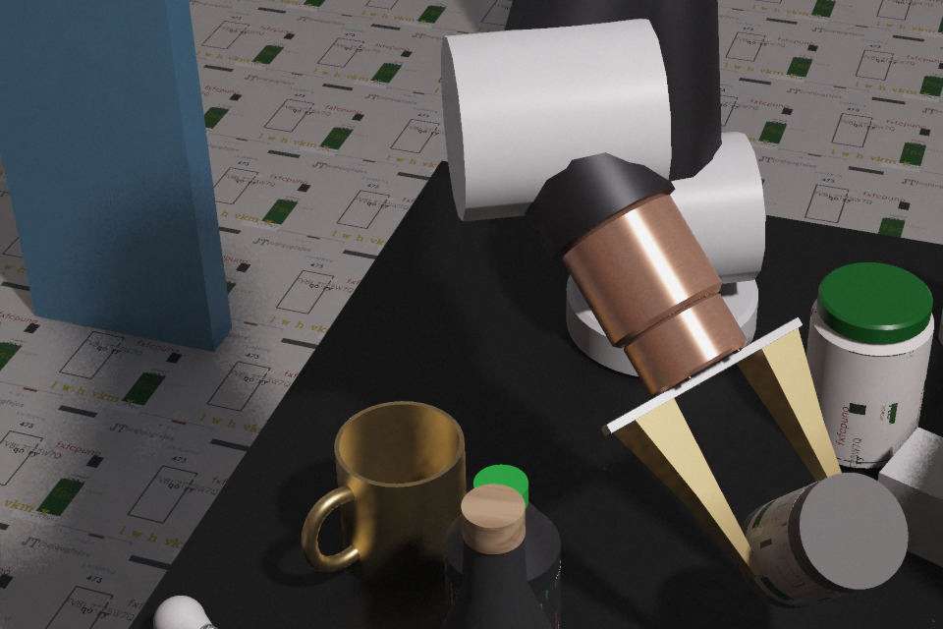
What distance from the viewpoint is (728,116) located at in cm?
311.8

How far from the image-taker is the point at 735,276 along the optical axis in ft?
4.129

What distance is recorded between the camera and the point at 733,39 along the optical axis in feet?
10.945

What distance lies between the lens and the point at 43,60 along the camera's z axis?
240.2 centimetres

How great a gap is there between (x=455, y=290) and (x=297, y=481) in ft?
0.774

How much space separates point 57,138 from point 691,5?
4.826 feet

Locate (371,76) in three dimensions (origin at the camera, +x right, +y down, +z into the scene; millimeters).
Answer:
(-181, -432, 3261)

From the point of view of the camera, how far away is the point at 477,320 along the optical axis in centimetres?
133.8

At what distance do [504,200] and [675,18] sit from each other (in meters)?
0.259

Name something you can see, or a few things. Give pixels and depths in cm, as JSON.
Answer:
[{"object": "mug", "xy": [393, 515], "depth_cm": 107.9}, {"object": "bottle", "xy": [825, 541], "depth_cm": 93.3}]

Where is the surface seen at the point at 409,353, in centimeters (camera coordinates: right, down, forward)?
(-4.5, 2.8, 130.9)

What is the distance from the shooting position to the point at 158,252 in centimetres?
253.8

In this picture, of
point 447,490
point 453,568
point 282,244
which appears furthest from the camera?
point 282,244

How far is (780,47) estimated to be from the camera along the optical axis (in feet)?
10.853

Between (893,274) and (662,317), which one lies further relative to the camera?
(893,274)

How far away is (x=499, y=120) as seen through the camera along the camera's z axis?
976 millimetres

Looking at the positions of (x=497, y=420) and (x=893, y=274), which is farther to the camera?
(x=497, y=420)

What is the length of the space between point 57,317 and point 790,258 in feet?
5.118
